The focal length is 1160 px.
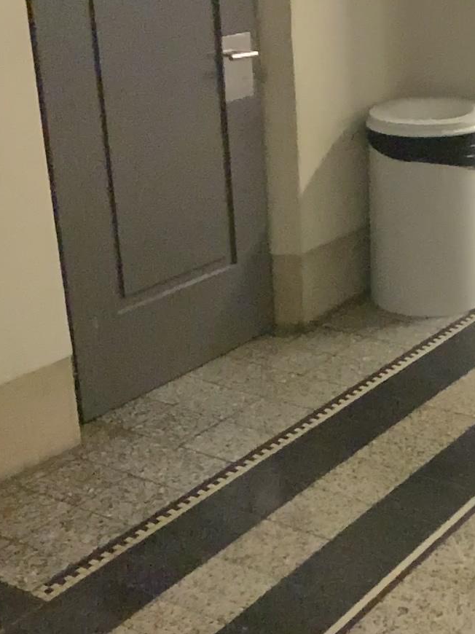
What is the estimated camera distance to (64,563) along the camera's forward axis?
110 inches

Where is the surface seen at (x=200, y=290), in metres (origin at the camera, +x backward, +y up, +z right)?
(-3.87, 0.09, -0.12)

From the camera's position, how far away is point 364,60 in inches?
168

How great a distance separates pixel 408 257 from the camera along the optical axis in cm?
422

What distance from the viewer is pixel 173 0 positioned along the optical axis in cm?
352

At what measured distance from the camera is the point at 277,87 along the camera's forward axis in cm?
393

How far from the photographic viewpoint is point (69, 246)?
3289mm

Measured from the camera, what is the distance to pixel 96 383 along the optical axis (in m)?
3.51

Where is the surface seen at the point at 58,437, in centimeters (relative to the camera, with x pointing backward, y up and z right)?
(-332, -34, -50)

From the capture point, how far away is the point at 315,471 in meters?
3.16

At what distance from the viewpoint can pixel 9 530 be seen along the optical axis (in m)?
2.96

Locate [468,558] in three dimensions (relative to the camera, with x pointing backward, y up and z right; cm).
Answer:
(-270, -57, 55)
